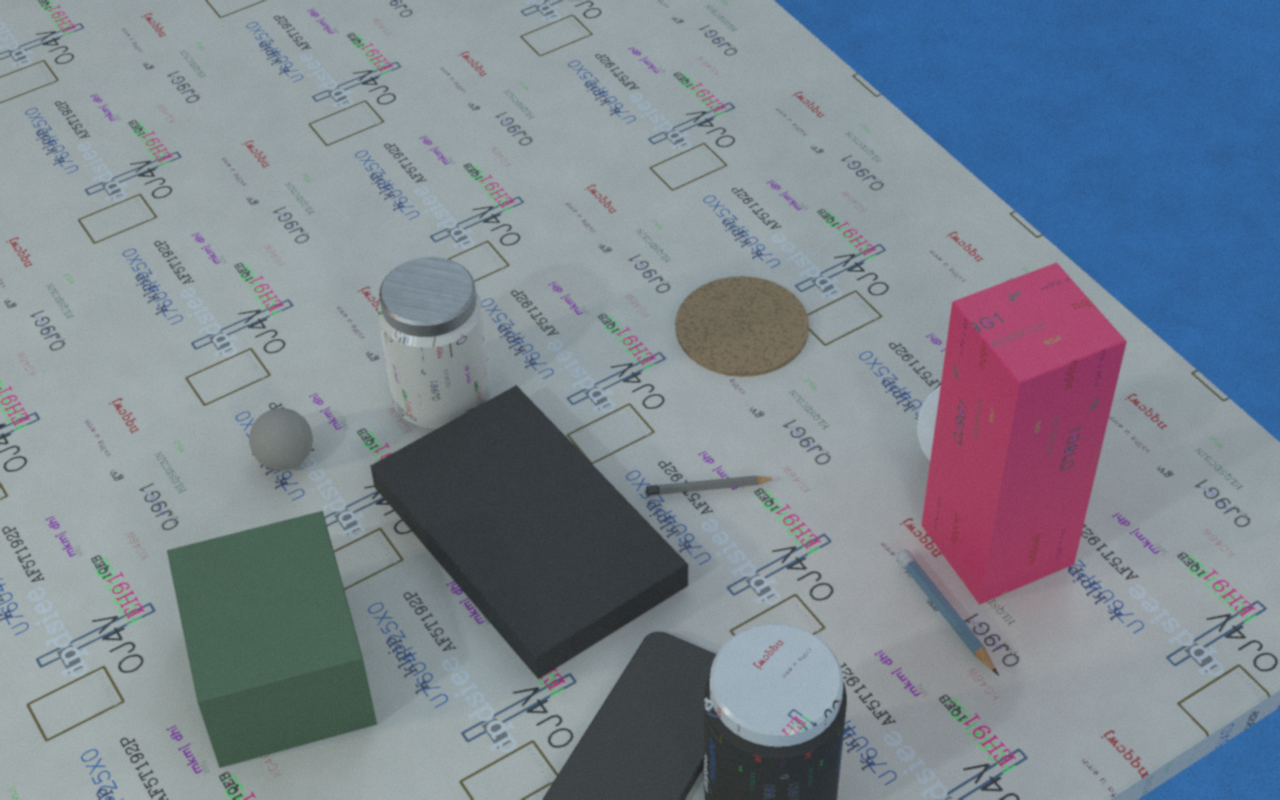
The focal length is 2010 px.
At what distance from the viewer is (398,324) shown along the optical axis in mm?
1329

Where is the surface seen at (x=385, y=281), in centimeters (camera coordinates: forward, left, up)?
(134.7, 17.0, 7.9)

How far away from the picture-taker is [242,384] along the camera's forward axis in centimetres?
143.4

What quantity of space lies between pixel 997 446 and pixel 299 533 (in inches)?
16.96

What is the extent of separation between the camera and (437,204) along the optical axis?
155.5 centimetres

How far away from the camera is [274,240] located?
1532mm

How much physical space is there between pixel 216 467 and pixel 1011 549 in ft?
1.772

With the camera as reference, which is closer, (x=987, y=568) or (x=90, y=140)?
(x=987, y=568)

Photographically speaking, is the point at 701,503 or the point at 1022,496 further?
the point at 701,503

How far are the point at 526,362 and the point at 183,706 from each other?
35.2 centimetres

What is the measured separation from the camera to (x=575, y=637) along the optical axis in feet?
4.130

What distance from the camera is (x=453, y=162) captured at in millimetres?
1587

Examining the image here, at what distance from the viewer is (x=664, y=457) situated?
138.2 cm

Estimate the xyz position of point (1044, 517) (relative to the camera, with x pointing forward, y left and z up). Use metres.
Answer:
(1.253, -0.252, -0.073)

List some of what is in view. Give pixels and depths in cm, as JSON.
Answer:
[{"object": "ball", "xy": [280, 439], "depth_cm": 135.0}]

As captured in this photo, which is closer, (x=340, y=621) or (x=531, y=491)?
(x=340, y=621)

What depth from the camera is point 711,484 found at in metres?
1.357

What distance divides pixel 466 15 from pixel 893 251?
44.7 cm
